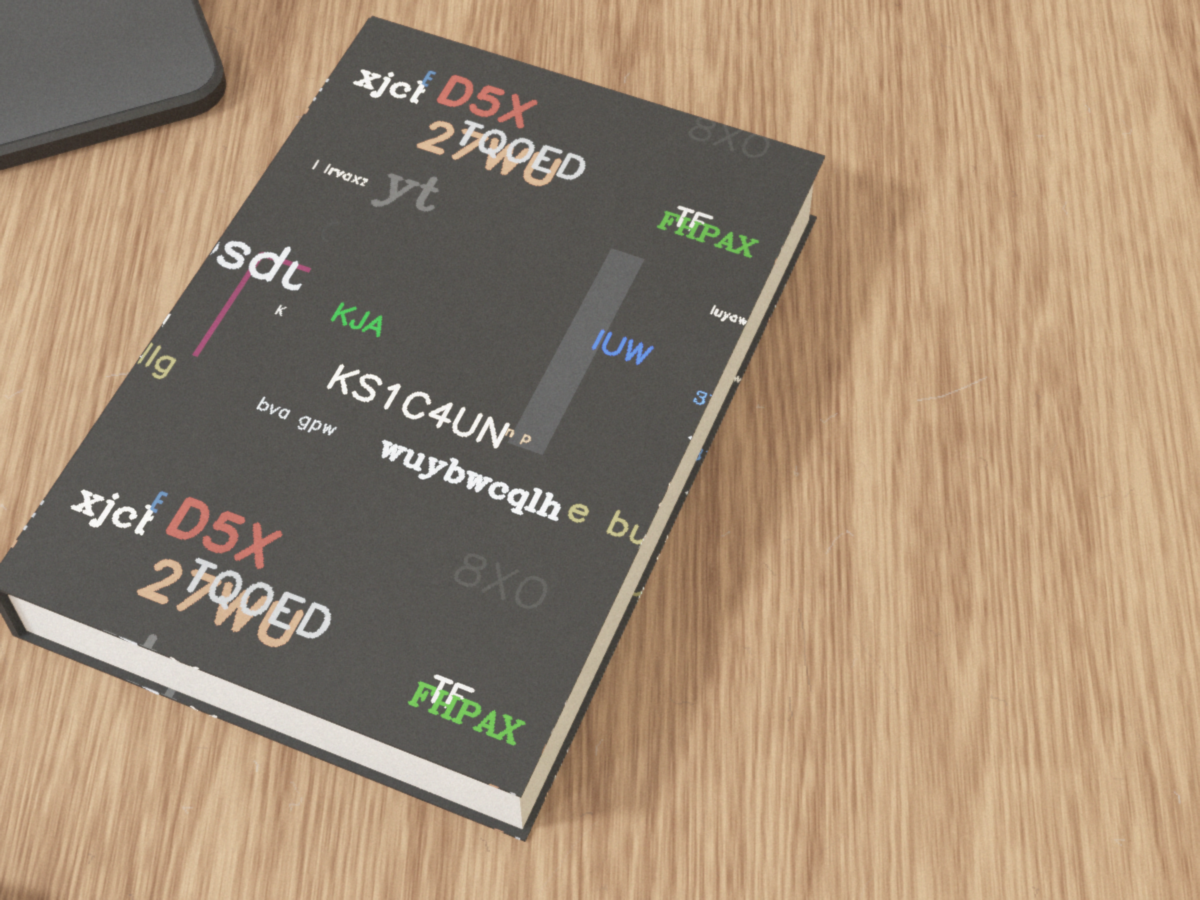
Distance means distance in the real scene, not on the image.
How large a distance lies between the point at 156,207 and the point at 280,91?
4.7 cm

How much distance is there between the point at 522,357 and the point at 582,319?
0.017 m

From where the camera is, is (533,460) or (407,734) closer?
(407,734)

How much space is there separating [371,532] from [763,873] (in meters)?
0.106

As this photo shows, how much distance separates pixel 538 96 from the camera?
18.73 inches

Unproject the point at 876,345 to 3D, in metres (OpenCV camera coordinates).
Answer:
(0.065, -0.025, 0.464)

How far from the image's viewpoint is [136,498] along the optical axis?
414 millimetres

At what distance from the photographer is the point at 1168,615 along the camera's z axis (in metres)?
0.424

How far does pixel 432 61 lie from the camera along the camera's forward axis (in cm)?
48.2

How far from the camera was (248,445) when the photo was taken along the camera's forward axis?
1.381ft

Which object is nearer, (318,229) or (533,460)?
(533,460)

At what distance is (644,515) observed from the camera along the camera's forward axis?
16.19 inches

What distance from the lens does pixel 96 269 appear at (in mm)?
477

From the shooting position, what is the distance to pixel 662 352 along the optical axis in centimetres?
43.4

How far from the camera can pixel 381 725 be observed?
0.385m

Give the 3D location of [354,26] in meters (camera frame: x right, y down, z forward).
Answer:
(-0.065, -0.112, 0.521)

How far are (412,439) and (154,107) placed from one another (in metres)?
0.133

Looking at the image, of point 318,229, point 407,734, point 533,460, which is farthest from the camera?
point 318,229

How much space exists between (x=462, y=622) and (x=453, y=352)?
0.067 m

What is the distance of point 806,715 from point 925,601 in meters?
0.038

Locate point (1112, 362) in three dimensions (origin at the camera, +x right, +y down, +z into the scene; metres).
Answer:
(0.120, -0.020, 0.461)

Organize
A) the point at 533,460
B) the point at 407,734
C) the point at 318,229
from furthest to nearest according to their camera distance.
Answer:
the point at 318,229, the point at 533,460, the point at 407,734

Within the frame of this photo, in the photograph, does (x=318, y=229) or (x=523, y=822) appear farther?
(x=318, y=229)
